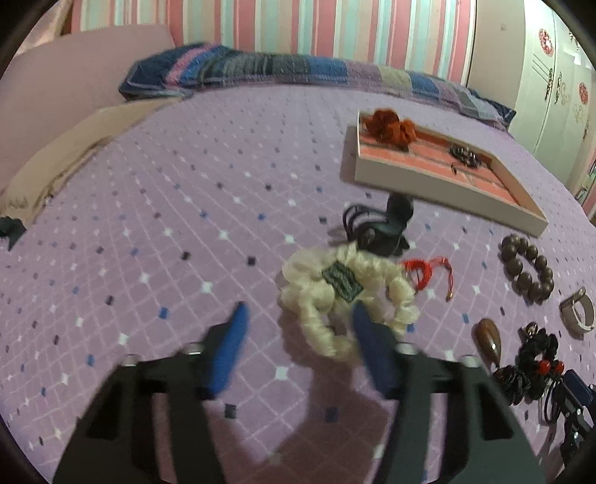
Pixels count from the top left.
Operator: Which lies at the greater depth: pixel (413, 118) or the cream scrunchie near (346, 298)? Return JSON.
Robot: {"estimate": "pixel (413, 118)"}
Operator: Which lies at the greater depth: pixel (270, 292) or the purple bedspread near (149, 242)? Return JSON.
Robot: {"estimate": "purple bedspread near (149, 242)"}
Operator: Which lies at the greater depth: pixel (430, 344) or pixel (354, 124)? Return JSON.
Robot: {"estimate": "pixel (354, 124)"}
Operator: Which lies at the greater depth: pixel (116, 211) or pixel (403, 121)? Return JSON.
Robot: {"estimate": "pixel (403, 121)"}
